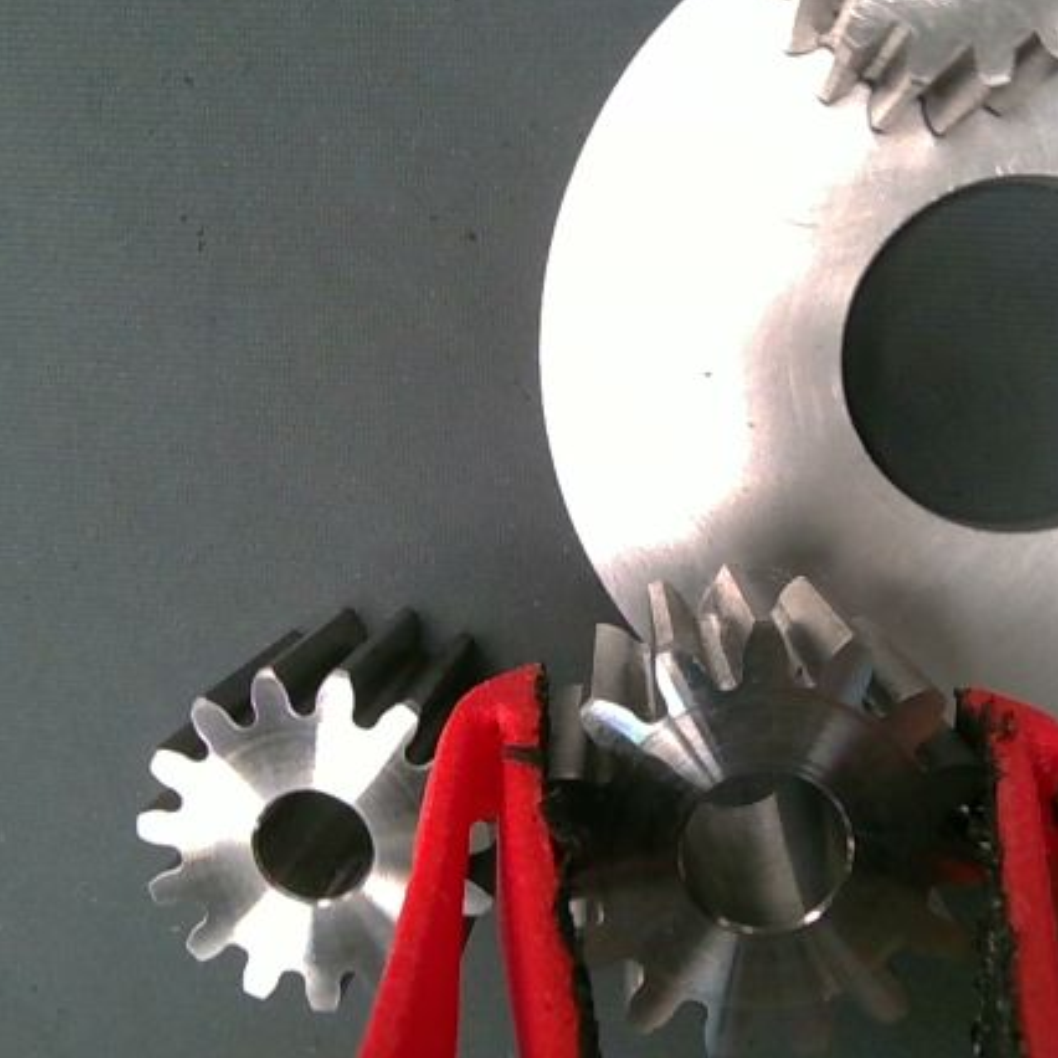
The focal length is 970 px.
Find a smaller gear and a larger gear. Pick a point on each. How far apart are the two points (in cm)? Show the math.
Smaller gear: at (301, 838), depth ≈ 13.3 cm
Larger gear: at (761, 848), depth ≈ 8.6 cm
Difference in the image plane ≈ 6.0 cm
Depth difference = 13.3 − 8.6 = 4.7 cm
Total distance = √(difference in the image plane² + depth difference²) = √(6.0² + 4.7²) = 7.6 cm
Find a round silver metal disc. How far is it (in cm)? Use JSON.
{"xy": [709, 368], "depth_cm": 13.9}
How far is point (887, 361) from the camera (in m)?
0.144
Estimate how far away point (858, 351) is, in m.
0.144
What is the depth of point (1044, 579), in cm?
14.2
